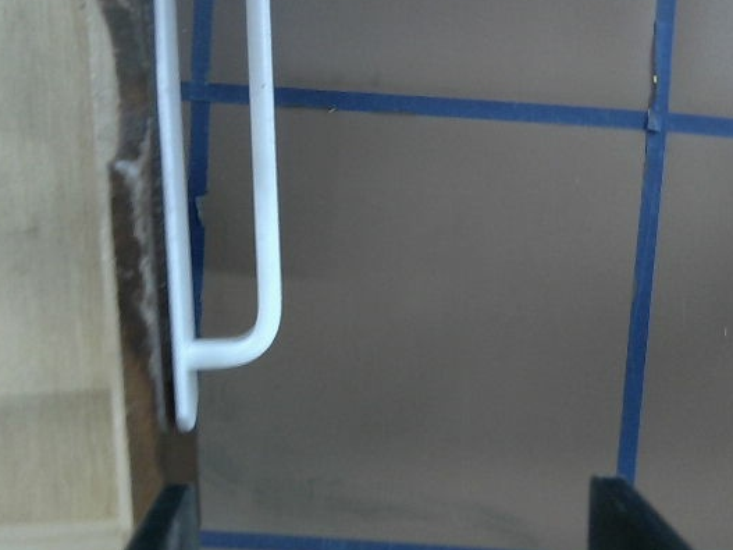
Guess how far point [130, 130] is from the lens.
0.178 m

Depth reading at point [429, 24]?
0.334 m

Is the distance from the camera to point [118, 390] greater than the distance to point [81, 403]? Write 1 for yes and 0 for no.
0

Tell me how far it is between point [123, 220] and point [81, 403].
0.103 m

